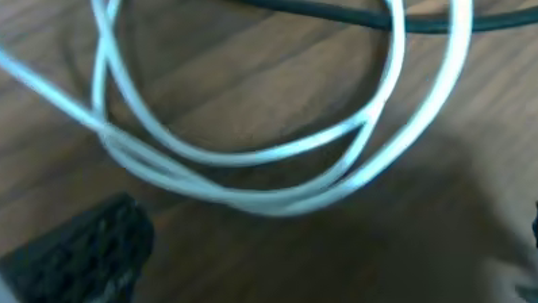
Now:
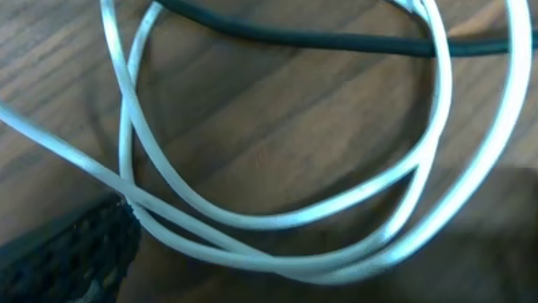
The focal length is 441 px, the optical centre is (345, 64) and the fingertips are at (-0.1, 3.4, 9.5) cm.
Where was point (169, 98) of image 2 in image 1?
[146, 43]
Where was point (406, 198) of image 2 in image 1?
[351, 148]
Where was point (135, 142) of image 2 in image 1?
[110, 82]
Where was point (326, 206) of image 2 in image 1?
[284, 150]
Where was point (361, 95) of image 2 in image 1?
[325, 58]
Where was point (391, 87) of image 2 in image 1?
[351, 54]
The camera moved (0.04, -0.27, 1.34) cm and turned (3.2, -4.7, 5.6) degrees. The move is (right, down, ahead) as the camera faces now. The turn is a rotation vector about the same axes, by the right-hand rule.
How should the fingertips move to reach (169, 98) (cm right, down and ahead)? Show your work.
Same point in image 1: (146, 43)
Lens distortion: small
With the camera's turn undone = (146, 43) rotated by (-3.2, 4.7, -5.6) degrees = (188, 85)
Parallax in x = 188 - 169 = 19 px
Pixels from centre = 188 - 345 = -157 px
Depth = (focal length × move right - pixels from centre × move ahead) / parallax = (441 × 0.04 - (-157) × 1.34) / 19 = (17.64 - (-210.38)) / 19 = 228.02 / 19 = 12.0 cm
Right of the camera = (x - centre x) × depth / focal length = (169 - 345) × 12.0 / 441 = -4.8 cm
Down from the camera = (y - centre y) × depth / focal length = (98 - 64) × 12.0 / 441 = 0.9 cm
From the fingertips = (right, down, depth) - fingertips = (-4.8, 0.9, 12.0) - (-0.1, 3.4, 9.5) = (-4.7, -2.5, 2.5) cm
Between the fingers? no
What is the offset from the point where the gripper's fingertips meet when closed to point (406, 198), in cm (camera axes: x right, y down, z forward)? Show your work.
Same point in image 1: (351, 148)
Lens distortion: small
With the camera's turn undone = (351, 148) rotated by (-3.2, 4.7, -5.6) degrees = (397, 172)
Parallax in y = 172 - 198 = -26 px
Pixels from centre = 172 - 64 = 108 px
Depth = (focal length × move down - pixels from centre × move ahead) / parallax = (441 × (-0.27) - 108 × 1.34) / (-26) = (-119.07 - 144.72) / (-26) = -263.79 / (-26) = 10.1 cm
Right of the camera = (x - centre x) × depth / focal length = (406 - 345) × 10.1 / 441 = 1.4 cm
Down from the camera = (y - centre y) × depth / focal length = (198 - 64) × 10.1 / 441 = 3.1 cm
From the fingertips = (right, down, depth) - fingertips = (1.4, 3.1, 10.1) - (-0.1, 3.4, 9.5) = (1.5, -0.3, 0.6) cm
Between the fingers? maybe
